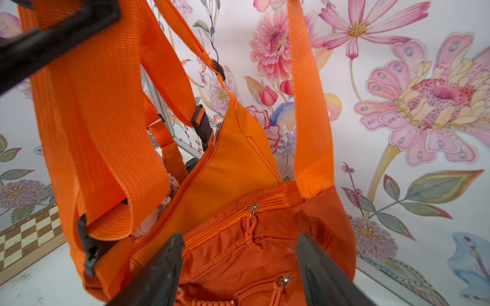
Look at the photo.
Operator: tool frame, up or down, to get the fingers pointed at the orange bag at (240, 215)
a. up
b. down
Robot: b.
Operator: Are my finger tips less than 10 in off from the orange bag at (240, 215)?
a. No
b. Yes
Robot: b.
